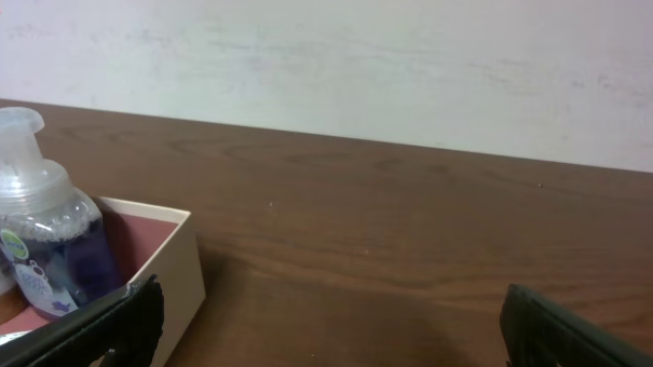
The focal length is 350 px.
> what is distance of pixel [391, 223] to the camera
0.415 meters
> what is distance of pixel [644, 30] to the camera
0.477 meters
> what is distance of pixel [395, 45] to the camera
0.530 meters
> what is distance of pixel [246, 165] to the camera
0.515 meters
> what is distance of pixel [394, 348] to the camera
0.276 meters
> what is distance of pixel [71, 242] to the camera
0.231 meters
